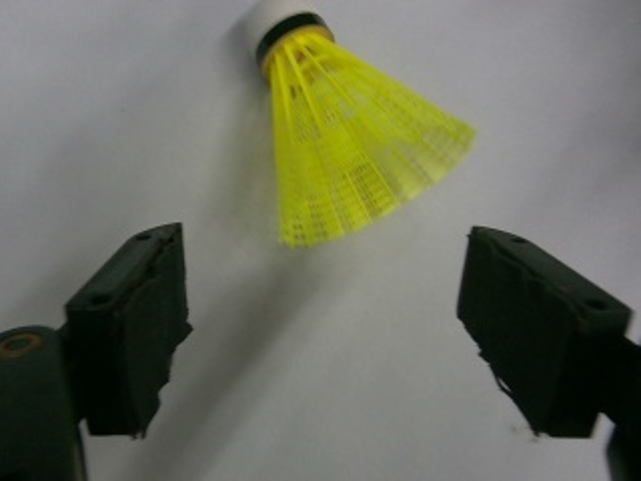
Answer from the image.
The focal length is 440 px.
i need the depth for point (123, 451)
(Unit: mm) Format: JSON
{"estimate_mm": 140}
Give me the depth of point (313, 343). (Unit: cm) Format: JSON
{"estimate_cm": 15.9}
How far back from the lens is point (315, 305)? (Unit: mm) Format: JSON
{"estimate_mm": 159}
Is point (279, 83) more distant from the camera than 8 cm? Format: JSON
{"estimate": true}
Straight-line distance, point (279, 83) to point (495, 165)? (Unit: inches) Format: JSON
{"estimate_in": 3.8}
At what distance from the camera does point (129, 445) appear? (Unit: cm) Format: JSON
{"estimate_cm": 14.0}
